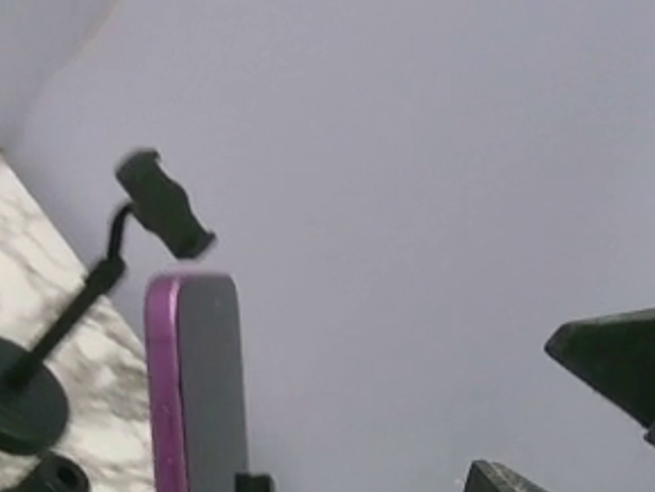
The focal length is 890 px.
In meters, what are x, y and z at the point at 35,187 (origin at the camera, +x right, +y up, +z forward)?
(-0.326, 0.066, 0.981)

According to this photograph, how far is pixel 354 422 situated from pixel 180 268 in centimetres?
23.7

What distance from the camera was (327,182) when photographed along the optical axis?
83.9cm

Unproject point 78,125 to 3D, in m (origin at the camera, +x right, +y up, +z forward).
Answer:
(-0.268, 0.127, 0.955)

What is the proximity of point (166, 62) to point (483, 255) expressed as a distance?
0.376 metres

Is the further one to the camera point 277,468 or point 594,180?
point 277,468

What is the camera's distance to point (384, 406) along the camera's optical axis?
809 mm

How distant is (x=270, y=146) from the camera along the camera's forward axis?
33.97 inches

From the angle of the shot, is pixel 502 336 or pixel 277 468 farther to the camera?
pixel 277 468

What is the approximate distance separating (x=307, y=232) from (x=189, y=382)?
2.098 feet

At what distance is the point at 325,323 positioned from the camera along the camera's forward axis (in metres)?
0.835

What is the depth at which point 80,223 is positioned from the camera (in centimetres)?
94.8

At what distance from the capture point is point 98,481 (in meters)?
0.665

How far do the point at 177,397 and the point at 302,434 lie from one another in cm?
65.5

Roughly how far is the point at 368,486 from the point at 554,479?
0.167 meters

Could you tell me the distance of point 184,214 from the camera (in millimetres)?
589

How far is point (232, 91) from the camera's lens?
882 mm

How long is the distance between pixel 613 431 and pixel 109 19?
0.634 metres

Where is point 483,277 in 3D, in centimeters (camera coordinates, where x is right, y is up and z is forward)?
(13.2, -2.9, 77.9)

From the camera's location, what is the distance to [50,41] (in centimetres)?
92.0
